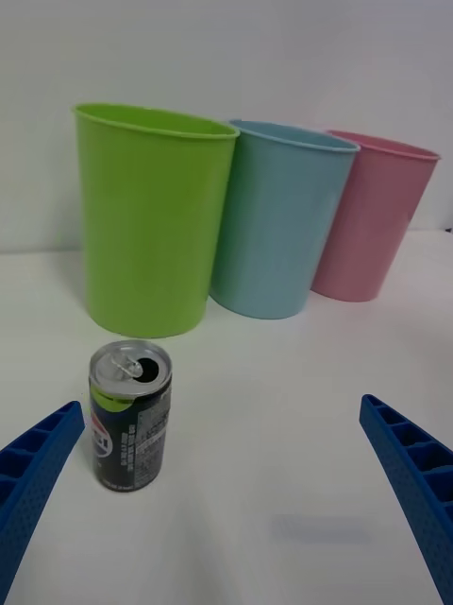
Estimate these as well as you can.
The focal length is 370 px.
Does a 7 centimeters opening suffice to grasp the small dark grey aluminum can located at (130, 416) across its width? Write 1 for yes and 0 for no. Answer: 1
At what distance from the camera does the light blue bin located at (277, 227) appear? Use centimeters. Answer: 42.1 centimeters.
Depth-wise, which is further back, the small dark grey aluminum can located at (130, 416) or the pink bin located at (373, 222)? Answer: The pink bin.
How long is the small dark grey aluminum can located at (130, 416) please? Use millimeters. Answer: 110 millimeters.
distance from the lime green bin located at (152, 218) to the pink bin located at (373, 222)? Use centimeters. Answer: 31.7 centimeters.
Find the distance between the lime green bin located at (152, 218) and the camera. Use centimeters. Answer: 34.3 centimeters.
